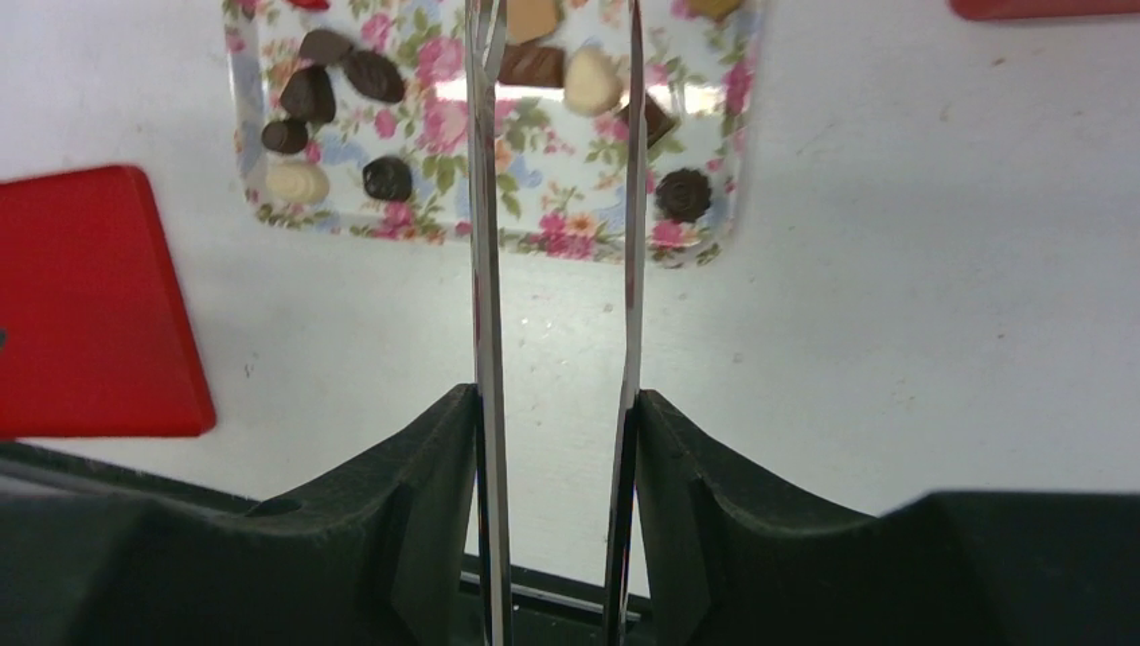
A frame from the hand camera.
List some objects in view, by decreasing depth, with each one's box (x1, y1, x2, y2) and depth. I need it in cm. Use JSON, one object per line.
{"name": "red cutting board", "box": [0, 166, 215, 439], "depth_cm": 44.5}
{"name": "white chocolate", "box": [266, 162, 329, 205], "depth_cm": 35.1}
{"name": "dark brown chocolate", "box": [261, 118, 309, 155], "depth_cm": 34.4}
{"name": "dark brown chocolate", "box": [363, 156, 413, 202], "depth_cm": 33.4}
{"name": "dark brown chocolate", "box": [280, 66, 336, 124], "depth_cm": 33.0}
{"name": "floral tray", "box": [223, 0, 762, 266], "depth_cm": 32.4}
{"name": "dark brown chocolate", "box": [298, 28, 354, 66], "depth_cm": 32.3}
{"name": "dark brown chocolate", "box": [343, 50, 405, 104], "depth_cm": 31.8}
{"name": "dark brown chocolate", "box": [618, 94, 676, 149], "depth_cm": 30.1}
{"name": "dark brown chocolate", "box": [499, 44, 566, 87], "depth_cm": 29.8}
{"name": "dark brown chocolate", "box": [656, 168, 711, 223], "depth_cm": 29.8}
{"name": "white chocolate", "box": [563, 46, 624, 117], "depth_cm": 29.4}

